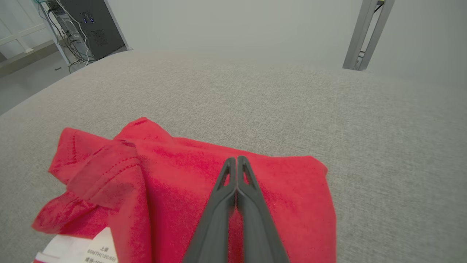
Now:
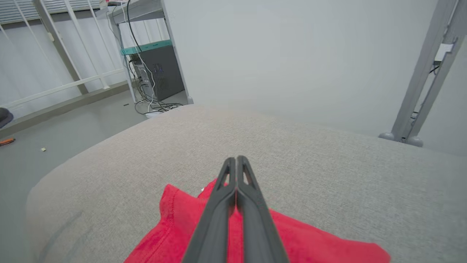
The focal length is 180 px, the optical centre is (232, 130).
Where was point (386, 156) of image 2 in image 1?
[331, 79]
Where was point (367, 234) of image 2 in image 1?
[306, 152]
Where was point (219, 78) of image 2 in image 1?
[161, 20]
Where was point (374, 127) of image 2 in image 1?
[326, 63]
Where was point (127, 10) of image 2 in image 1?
out of view
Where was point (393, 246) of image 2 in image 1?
[331, 160]
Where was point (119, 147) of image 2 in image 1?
[34, 107]
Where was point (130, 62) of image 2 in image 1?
[50, 12]
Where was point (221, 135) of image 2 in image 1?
[158, 78]
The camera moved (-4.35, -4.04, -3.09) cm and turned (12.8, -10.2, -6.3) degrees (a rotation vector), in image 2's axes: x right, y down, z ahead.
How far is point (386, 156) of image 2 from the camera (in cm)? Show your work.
Same point in image 1: (331, 79)
Lens distortion: small
With the camera's turn undone = (331, 79) rotated by (-12.8, 10.2, 6.3) degrees = (377, 131)
Parallax in y = 131 - 156 = -25 px
Pixels from centre = 131 - 130 = 1 px
Depth = (focal length * move down - pixels from centre * move ahead) / parallax = (180 * (-4.04) - 1 * (-3.09)) / (-25) = (-727.2 - (-3.09)) / (-25) = -724.11 / (-25) = 29.0 cm
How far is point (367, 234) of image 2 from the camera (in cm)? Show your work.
Same point in image 1: (306, 152)
Lens distortion: too large to triangulate
Estimated depth ~ 18.0 cm
